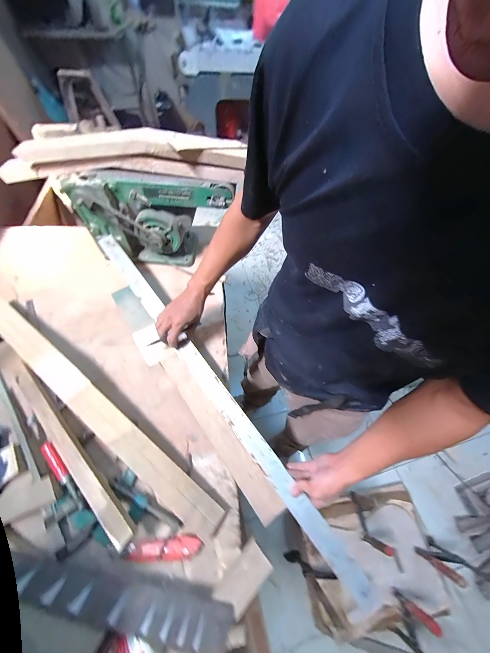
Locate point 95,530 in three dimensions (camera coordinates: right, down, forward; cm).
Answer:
(-28.9, 39.5, 44.2)

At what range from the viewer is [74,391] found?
50.6cm

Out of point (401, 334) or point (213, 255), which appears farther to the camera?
point (213, 255)

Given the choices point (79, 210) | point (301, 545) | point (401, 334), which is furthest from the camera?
point (301, 545)

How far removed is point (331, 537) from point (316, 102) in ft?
2.171

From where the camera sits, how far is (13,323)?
59.3cm

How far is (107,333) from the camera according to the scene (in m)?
0.658

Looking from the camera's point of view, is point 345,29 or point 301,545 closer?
point 345,29

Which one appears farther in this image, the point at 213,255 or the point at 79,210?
the point at 79,210

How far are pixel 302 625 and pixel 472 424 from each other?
119.1 cm

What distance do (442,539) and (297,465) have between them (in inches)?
41.90

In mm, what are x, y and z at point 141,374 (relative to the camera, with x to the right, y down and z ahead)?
(-277, 129, 611)

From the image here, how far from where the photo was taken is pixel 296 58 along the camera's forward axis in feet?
0.587

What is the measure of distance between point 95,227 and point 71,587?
2.601ft

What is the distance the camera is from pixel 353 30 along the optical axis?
0.149 m

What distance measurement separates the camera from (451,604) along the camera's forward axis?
0.832 meters

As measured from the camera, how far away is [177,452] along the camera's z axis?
52.4cm

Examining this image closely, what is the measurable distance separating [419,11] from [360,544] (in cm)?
132.4

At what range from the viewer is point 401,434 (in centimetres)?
36.5

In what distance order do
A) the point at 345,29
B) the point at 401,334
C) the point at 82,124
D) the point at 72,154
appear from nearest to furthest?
the point at 345,29
the point at 401,334
the point at 72,154
the point at 82,124

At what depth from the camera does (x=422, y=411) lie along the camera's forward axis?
0.352 meters

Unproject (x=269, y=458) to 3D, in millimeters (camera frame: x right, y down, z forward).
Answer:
(55, 293, 506)

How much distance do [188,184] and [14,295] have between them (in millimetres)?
598
